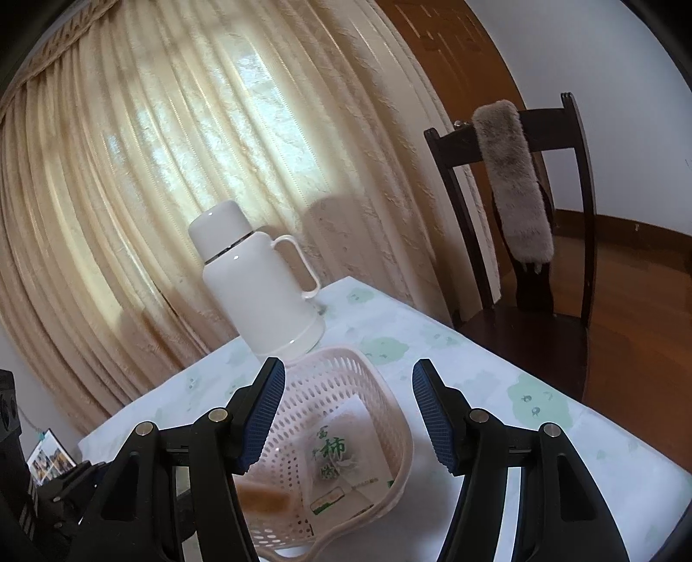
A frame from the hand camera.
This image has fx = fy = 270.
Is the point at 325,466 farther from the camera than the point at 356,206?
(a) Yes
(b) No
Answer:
b
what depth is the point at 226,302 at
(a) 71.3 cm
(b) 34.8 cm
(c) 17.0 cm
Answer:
b
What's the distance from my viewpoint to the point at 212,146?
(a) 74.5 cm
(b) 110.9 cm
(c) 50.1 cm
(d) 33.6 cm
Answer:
a
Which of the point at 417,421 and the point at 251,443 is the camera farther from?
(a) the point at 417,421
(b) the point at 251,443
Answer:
a
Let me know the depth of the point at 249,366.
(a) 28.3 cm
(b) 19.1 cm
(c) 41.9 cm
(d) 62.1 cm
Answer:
c
